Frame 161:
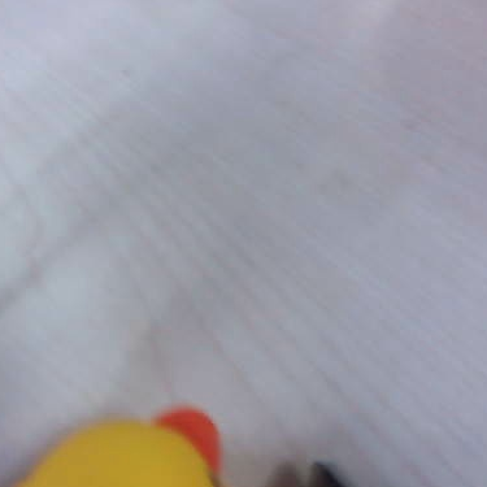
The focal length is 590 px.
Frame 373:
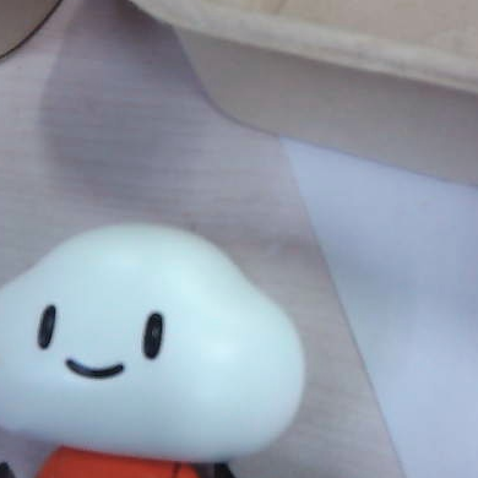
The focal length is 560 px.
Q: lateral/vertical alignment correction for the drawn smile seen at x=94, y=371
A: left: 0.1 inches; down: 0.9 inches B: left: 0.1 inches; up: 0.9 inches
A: B
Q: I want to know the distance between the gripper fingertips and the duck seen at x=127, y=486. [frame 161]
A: 0.7 inches
